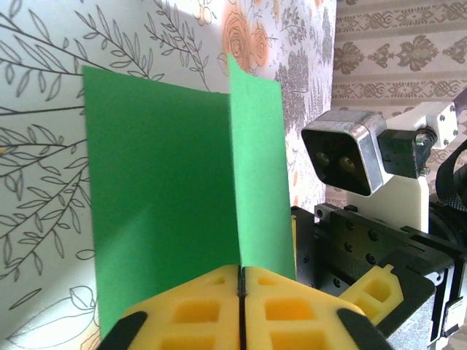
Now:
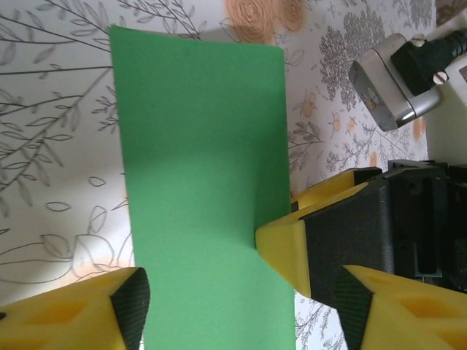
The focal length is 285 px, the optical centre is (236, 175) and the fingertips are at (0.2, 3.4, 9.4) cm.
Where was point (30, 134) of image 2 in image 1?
[67, 178]
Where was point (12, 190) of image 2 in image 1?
[47, 243]
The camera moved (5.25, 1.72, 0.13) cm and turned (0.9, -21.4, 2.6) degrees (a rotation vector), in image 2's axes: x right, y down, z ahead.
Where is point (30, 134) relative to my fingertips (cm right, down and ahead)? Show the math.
In image 1: (67, 178)
Lens distortion: small
With the camera's turn undone = (67, 178) rotated by (-0.9, 21.4, -2.6) degrees = (190, 186)
Parallax in x = 190 - 30 = 160 px
Pixels from centre = 190 - 236 = -46 px
Depth = (focal length * move right - pixels from centre * move ahead) / parallax = (285 * 5.25 - (-46) * 0.13) / 160 = (1496.25 - (-5.98)) / 160 = 1502.23 / 160 = 9.4 cm
Right of the camera = (x - centre x) * depth / focal length = (30 - 236) * 9.4 / 285 = -6.8 cm
Down from the camera = (y - centre y) * depth / focal length = (134 - 175) * 9.4 / 285 = -1.4 cm
Offset = (right, down, depth) - fingertips = (-6.8, -1.4, 9.4) - (0.2, 3.4, 9.4) = (-7.0, -4.8, 0.0) cm
Between the fingers? no
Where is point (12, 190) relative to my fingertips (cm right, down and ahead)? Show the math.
In image 1: (47, 243)
Lens distortion: small
With the camera's turn undone = (47, 243) rotated by (-0.9, 21.4, -2.6) degrees = (177, 243)
Parallax in x = 177 - 12 = 165 px
Pixels from centre = 177 - 236 = -59 px
Depth = (focal length * move right - pixels from centre * move ahead) / parallax = (285 * 5.25 - (-59) * 0.13) / 165 = (1496.25 - (-7.67)) / 165 = 1503.92 / 165 = 9.1 cm
Right of the camera = (x - centre x) * depth / focal length = (12 - 236) * 9.1 / 285 = -7.2 cm
Down from the camera = (y - centre y) * depth / focal length = (190 - 175) * 9.1 / 285 = 0.5 cm
Offset = (right, down, depth) - fingertips = (-7.2, 0.5, 9.1) - (0.2, 3.4, 9.4) = (-7.4, -2.9, -0.3) cm
Between the fingers? no
